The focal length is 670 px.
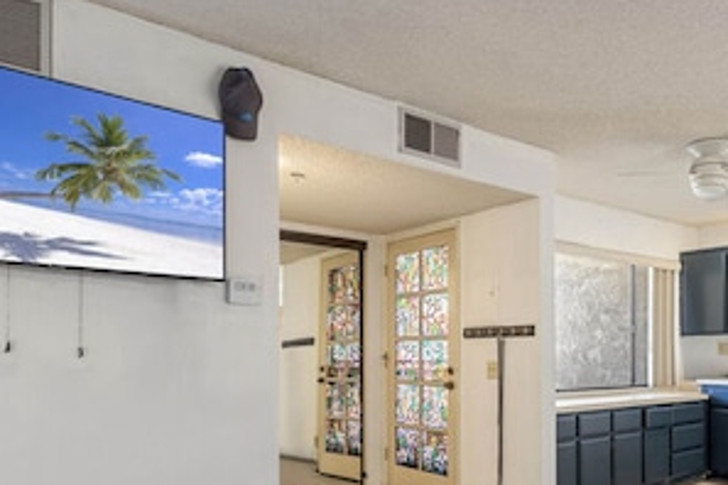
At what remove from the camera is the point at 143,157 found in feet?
9.84

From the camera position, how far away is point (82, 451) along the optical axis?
2.82 metres

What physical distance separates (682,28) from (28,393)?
9.57 feet

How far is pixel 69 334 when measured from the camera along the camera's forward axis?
286 cm

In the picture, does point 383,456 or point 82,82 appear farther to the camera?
point 383,456

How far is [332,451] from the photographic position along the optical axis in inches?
246

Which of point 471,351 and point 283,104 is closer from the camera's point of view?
point 283,104

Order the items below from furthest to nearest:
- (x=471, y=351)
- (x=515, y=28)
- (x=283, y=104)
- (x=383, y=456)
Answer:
(x=383, y=456), (x=471, y=351), (x=283, y=104), (x=515, y=28)

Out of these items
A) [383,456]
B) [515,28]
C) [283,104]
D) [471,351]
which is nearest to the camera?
[515,28]

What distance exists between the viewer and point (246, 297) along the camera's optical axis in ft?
10.6

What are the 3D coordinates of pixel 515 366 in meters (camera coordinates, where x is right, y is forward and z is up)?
(1.04, 4.42, -0.84)

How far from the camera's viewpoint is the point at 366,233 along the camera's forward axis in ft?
19.5

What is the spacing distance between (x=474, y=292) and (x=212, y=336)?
7.41ft

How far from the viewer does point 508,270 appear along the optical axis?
4.59 metres

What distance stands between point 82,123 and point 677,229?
5.47m

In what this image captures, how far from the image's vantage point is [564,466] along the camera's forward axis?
14.5 ft

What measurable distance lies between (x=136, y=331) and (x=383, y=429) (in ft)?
10.5

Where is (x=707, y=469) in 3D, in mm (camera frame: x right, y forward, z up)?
(3123, 5425, -2060)

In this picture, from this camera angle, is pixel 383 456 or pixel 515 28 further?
pixel 383 456

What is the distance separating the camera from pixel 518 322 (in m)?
4.45

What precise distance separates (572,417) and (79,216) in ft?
10.8

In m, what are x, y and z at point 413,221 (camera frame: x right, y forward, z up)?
(0.42, 5.35, 0.15)

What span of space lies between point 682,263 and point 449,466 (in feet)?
10.8
